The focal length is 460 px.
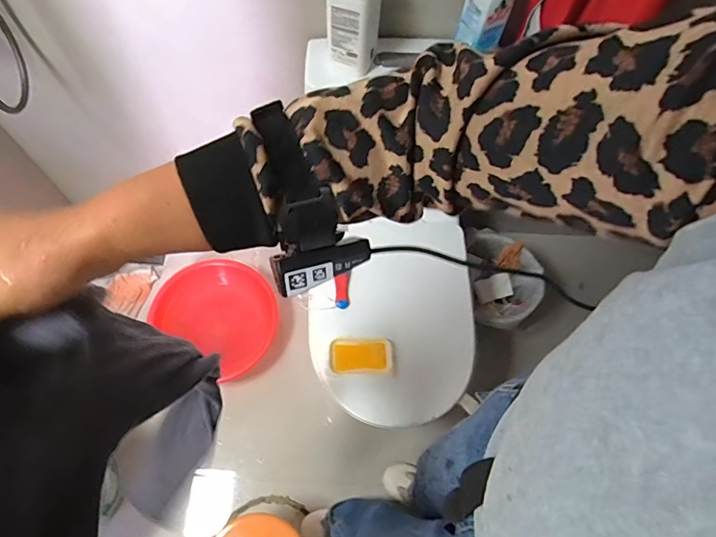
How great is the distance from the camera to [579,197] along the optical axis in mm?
229

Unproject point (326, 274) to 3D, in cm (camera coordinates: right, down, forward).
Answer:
(-2.3, 0.4, 32.4)

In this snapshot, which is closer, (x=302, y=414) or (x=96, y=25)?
(x=96, y=25)

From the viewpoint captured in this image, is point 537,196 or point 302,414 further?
point 302,414

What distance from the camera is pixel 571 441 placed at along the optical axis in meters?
0.230

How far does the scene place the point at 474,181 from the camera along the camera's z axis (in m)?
0.271

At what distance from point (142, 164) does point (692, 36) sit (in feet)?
4.410

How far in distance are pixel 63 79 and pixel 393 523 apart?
3.893 feet

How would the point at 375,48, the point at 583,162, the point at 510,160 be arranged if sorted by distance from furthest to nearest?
the point at 375,48, the point at 510,160, the point at 583,162

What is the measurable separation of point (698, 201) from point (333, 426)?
1219 mm

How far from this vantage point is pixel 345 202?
284 millimetres

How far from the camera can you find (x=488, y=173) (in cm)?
25.6

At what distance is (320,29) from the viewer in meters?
0.954

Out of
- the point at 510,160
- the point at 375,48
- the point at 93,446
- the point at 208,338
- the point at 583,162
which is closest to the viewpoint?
the point at 583,162

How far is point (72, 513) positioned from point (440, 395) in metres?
0.740

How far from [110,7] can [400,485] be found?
129.0 cm

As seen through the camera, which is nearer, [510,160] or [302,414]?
[510,160]

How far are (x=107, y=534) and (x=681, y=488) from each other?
1284mm

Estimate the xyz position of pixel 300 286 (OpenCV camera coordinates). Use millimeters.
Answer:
(-42, 13, 319)

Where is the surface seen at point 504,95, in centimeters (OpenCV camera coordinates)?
(7.4, -8.9, 24.1)

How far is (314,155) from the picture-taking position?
0.267 meters

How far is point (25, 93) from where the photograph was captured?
3.298ft

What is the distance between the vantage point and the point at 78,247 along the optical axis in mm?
243
